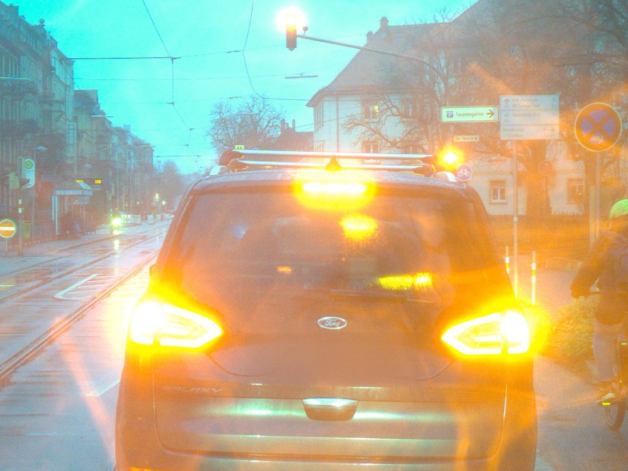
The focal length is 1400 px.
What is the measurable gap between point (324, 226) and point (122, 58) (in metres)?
34.3

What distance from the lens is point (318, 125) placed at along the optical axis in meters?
5.55

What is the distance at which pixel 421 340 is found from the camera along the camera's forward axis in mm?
5536

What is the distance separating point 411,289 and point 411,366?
1.01 ft

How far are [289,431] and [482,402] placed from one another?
77 centimetres

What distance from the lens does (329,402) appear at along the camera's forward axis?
5510 millimetres

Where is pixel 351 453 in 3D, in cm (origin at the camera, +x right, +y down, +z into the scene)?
(15, 84, 542)

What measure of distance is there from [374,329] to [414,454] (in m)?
0.51

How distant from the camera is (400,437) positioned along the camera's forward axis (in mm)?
5494

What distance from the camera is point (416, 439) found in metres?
5.57

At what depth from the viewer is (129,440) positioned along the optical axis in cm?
561

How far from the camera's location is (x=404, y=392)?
550 centimetres

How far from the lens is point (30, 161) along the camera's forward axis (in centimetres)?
4725

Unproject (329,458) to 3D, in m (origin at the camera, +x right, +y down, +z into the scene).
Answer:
(0.06, 0.86, 5.46)

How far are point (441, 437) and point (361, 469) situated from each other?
344 millimetres

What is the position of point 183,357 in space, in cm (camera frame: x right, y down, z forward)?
(-52, 48, 559)

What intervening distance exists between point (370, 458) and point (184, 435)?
2.44 ft

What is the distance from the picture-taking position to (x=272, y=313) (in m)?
5.58
